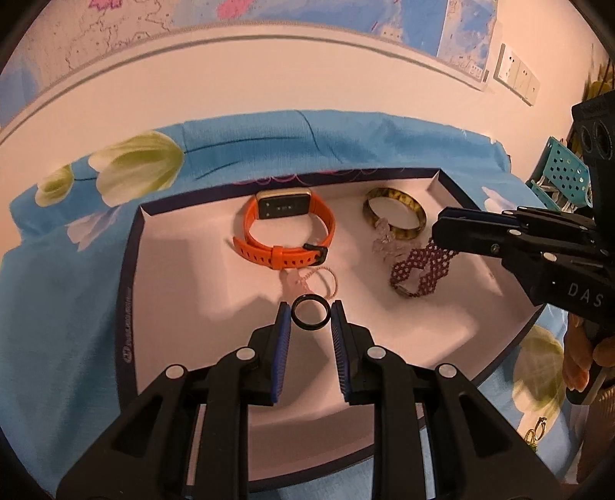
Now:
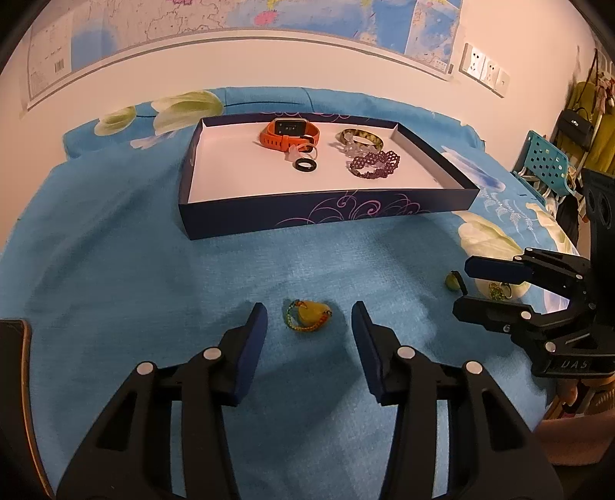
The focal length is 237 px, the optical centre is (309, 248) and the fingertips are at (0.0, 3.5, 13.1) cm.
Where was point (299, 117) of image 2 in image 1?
[298, 186]
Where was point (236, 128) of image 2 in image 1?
[197, 212]
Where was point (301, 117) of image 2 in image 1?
[301, 184]
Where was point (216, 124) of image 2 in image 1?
[164, 210]
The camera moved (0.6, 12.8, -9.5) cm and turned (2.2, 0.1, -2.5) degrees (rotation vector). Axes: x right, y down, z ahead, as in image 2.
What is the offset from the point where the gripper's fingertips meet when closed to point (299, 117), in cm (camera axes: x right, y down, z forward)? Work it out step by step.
Same point in image 1: (298, 186)
Lens distortion: too large to triangulate
Estimated depth ≈ 28.3 cm
Right of the camera ≈ -1.3 cm
Down from the camera ≈ -17.5 cm
From the fingertips = (right, down, depth) - fingertips = (-1.3, -17.5, 28.3) - (0.0, 3.5, 13.1) = (-1.3, -21.0, 15.2) cm
Would closing now pinch that exact spot? no
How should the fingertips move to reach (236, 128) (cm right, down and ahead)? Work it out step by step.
Same point in image 1: (197, 212)
Lens distortion: too large to triangulate
Estimated depth ≈ 26.4 cm
Right of the camera ≈ -9.2 cm
Down from the camera ≈ -15.3 cm
From the fingertips = (right, down, depth) - fingertips = (-9.2, -15.3, 26.4) - (0.0, 3.5, 13.1) = (-9.2, -18.8, 13.3) cm
Would closing now pinch that exact spot? no
